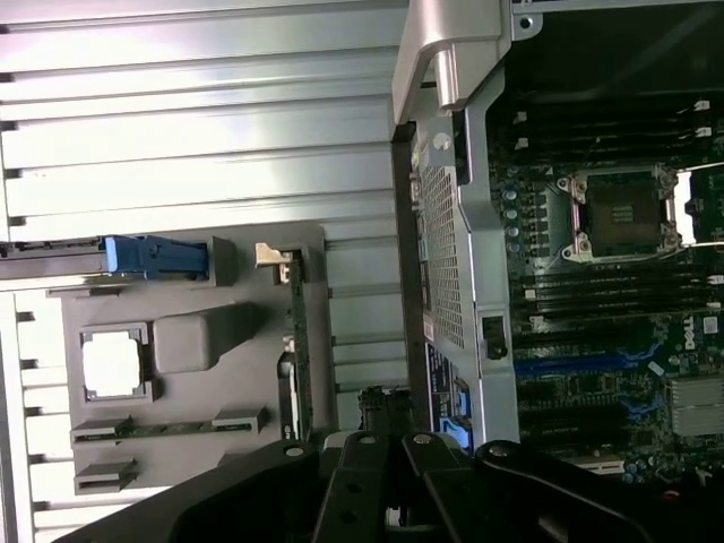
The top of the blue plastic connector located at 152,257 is 166 mm above the table.
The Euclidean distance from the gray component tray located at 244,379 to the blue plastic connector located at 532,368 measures 232 mm.
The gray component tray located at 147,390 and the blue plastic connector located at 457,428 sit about 251 mm from each other.
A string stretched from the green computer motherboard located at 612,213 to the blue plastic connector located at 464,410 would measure 229 mm.
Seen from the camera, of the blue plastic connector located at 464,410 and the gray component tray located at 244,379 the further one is the gray component tray.
